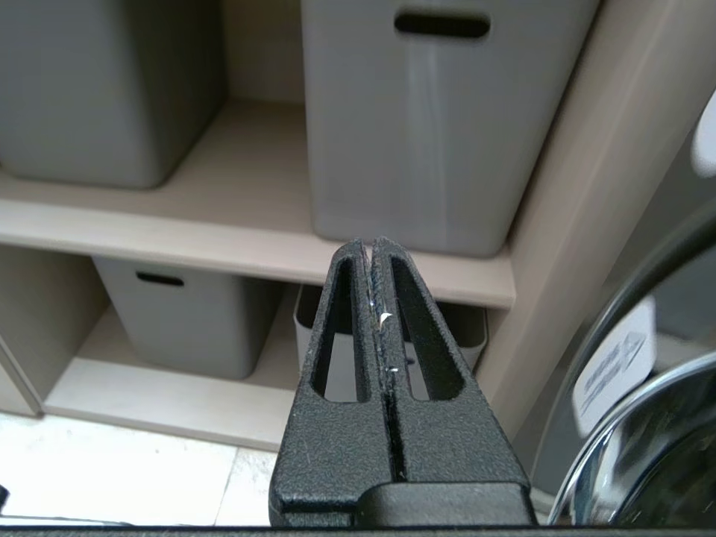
Input: From the camera's point of view, which is nearer: pixel (453, 263) or the grey tubs @ (438, 111)?
Output: the grey tubs @ (438, 111)
Input: I'm trying to figure out if pixel (53, 77) or pixel (186, 333) is closer to the camera. Which?
Output: pixel (53, 77)
Input: How far is pixel (535, 110) from me, looking through this camera? Round it.
Output: 45 centimetres
Input: Say the depth of pixel (80, 245). Round it.
Output: 57 centimetres
Input: Say how far pixel (453, 263) is from the grey tubs @ (438, 111). Round it.
Output: 19 centimetres
Input: Along the viewing direction, how far away is pixel (259, 398)? Round it.
Output: 87 centimetres
Input: What's the camera depth reading for pixel (199, 349)? Round it.
Output: 85 centimetres
